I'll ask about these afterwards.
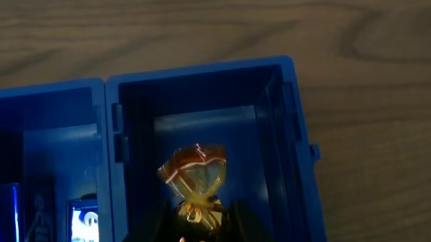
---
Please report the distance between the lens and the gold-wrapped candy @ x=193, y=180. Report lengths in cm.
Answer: 8.9 centimetres
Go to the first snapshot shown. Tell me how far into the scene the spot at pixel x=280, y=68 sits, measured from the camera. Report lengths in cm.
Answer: 15.4 centimetres
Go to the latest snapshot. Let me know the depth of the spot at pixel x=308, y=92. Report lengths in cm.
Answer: 24.0 centimetres
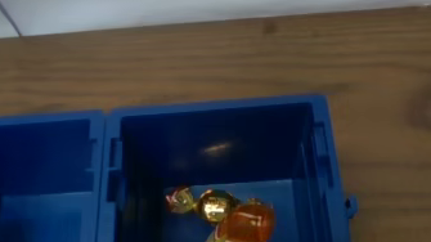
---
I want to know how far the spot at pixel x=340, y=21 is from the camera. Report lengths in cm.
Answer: 32.1 centimetres
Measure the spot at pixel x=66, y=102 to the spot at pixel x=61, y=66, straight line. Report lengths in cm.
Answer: 3.3 centimetres
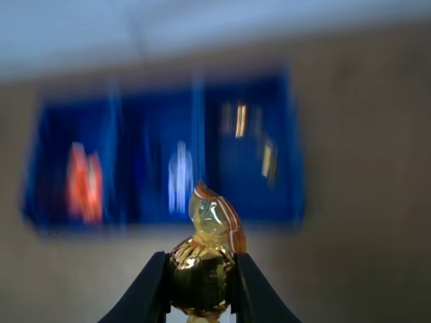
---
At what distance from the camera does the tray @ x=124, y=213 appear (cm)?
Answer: 32.5 centimetres
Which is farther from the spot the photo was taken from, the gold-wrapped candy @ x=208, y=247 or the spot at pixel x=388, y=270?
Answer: The spot at pixel x=388, y=270
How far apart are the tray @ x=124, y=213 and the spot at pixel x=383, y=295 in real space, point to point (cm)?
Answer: 28.9 centimetres
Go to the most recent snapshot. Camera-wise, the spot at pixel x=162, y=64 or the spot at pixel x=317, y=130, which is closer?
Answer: The spot at pixel x=317, y=130
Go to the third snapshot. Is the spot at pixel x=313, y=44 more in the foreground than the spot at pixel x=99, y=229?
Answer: No
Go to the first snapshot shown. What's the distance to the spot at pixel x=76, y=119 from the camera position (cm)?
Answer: 20.5 centimetres
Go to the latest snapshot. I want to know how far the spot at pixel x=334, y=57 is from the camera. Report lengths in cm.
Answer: 42.2 centimetres
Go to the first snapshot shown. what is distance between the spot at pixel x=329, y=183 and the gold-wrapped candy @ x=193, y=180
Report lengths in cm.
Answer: 17.0 centimetres
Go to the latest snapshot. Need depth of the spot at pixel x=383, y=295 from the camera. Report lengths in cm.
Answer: 30.6 centimetres
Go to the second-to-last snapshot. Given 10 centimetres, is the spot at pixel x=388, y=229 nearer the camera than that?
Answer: No
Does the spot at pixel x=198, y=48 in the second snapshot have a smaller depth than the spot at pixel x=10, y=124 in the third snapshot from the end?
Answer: No
